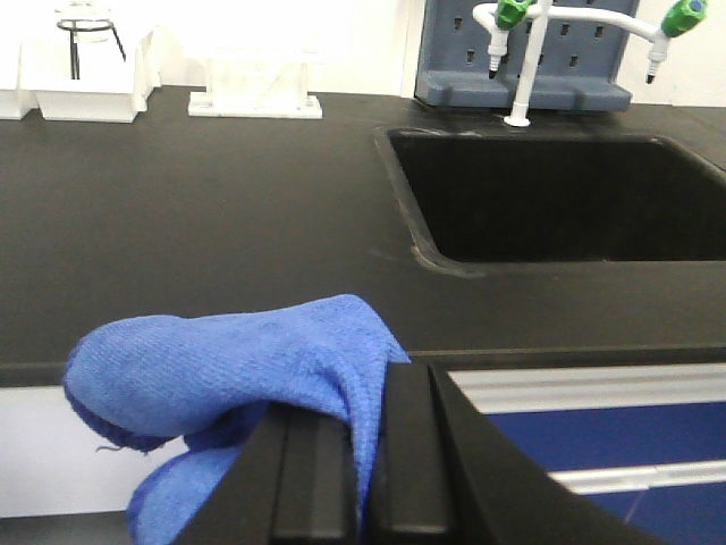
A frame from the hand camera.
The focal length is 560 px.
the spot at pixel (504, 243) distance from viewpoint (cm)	108.3
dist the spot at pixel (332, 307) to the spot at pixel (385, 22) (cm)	101.5
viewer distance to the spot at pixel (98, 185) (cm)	69.3
